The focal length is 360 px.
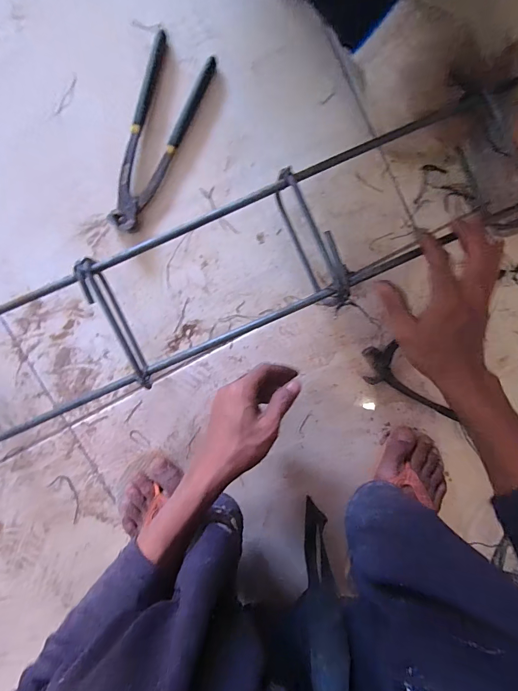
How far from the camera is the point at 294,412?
1.529 feet

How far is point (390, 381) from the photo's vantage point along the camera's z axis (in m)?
0.451

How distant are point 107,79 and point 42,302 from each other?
26.4 centimetres

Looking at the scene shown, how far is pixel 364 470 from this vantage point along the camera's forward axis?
47.3 cm

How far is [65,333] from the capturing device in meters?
0.440

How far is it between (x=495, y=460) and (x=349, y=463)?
18.3 centimetres

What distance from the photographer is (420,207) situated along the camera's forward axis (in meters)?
0.441

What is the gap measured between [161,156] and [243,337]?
23.0 centimetres

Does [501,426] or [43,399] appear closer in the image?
[501,426]

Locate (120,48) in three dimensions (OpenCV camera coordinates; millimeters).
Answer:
(-153, -329, 396)

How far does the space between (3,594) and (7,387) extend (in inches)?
10.59

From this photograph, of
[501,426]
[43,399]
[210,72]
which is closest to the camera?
[501,426]

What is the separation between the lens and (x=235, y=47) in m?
0.401

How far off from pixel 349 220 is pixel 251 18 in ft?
0.801

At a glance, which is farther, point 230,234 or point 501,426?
point 230,234

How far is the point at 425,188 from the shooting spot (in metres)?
0.435

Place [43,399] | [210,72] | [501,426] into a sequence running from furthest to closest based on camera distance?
[43,399], [210,72], [501,426]

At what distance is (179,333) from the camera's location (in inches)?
17.59

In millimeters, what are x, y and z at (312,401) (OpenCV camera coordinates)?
(69, 72, 464)

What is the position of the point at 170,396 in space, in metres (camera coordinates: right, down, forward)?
(-0.112, 0.065, 0.453)

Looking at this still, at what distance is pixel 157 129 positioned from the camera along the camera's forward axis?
1.334ft

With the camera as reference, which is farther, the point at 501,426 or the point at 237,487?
the point at 237,487

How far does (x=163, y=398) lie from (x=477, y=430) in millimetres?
344
